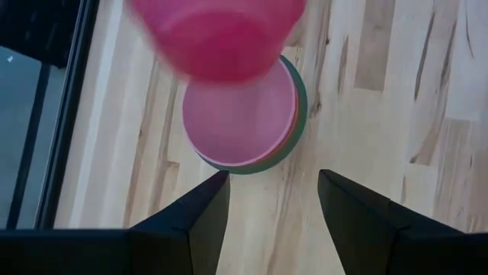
Input: What is the distance between the camera and the green bowl seen at <253, 168>? Tell me briefly.
Output: Approximately 31.1 cm.
